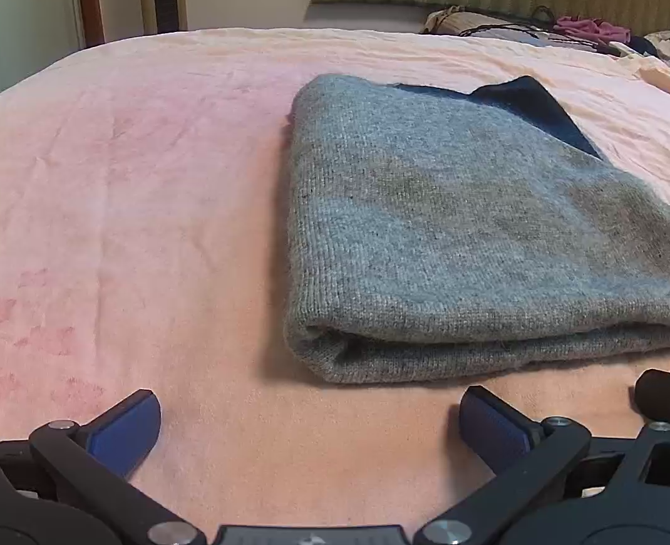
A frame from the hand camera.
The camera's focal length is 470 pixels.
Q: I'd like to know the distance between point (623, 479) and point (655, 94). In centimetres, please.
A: 70.8
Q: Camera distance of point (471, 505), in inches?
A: 2.6
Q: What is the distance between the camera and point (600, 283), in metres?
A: 0.166
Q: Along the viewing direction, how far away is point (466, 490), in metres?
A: 0.126
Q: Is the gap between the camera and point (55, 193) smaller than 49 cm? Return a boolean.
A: True
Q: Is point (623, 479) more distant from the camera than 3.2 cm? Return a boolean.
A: True
